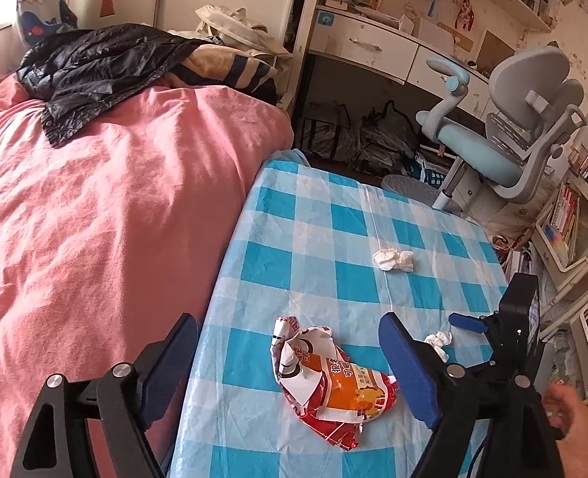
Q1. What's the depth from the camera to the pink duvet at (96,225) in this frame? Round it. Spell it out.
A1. twenty-one centimetres

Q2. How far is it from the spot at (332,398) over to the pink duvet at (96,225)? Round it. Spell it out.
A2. twenty-eight centimetres

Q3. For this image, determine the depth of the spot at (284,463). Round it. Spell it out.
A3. sixteen centimetres

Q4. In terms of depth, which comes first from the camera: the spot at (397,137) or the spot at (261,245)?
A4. the spot at (261,245)

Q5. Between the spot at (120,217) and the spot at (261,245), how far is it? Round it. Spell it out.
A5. seventeen centimetres

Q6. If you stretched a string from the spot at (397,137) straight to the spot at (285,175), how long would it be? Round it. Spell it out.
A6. one hundred twenty-one centimetres

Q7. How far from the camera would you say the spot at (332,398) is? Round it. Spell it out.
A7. nineteen centimetres

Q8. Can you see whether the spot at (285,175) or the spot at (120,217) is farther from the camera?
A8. the spot at (285,175)

